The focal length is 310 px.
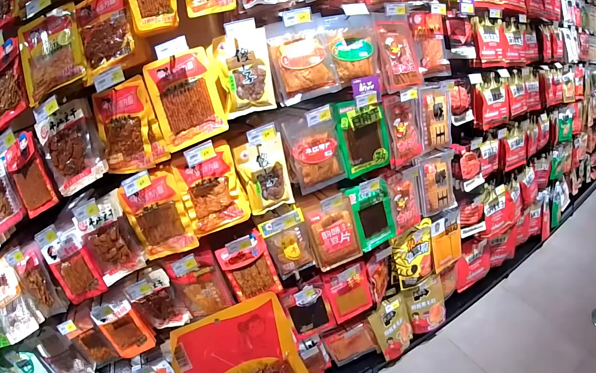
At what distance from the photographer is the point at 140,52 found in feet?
2.36

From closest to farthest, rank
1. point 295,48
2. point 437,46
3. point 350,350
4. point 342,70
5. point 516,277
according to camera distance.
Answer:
point 295,48 < point 342,70 < point 437,46 < point 350,350 < point 516,277

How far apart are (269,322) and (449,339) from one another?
4.943 feet

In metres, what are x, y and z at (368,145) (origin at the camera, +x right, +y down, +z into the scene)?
(0.240, -0.145, 1.064)

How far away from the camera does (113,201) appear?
0.79m

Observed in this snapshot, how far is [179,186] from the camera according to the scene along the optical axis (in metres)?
0.86

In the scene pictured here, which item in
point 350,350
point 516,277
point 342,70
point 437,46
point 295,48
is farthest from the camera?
point 516,277

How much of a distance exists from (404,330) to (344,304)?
44.8 cm

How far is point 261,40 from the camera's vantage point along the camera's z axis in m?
0.81

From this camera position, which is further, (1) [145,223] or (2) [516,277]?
(2) [516,277]

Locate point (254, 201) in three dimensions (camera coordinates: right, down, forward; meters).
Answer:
(-0.138, 0.047, 0.983)

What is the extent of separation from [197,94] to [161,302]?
664 millimetres

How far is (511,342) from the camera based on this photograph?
4.075 ft

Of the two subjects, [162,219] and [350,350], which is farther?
[350,350]

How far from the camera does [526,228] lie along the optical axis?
1.76 m

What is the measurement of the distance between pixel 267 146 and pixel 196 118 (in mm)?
245

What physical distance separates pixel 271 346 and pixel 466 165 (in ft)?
3.98

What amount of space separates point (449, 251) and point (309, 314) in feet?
2.47

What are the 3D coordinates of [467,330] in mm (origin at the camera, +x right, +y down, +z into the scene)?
(945, 810, 1443)

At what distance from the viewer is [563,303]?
1.34 m

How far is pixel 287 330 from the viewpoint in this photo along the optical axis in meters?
0.39

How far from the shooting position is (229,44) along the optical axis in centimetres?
78.7
